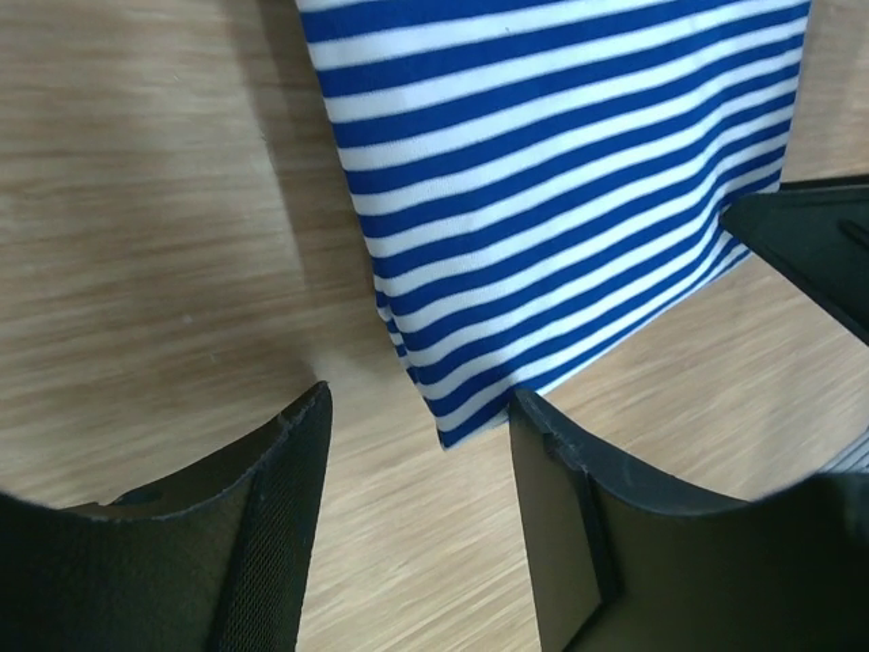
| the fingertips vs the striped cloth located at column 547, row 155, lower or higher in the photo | lower |
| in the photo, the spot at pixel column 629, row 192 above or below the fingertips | above |
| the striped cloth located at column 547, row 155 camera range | 140 millimetres |
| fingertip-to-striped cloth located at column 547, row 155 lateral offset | 33 millimetres right |
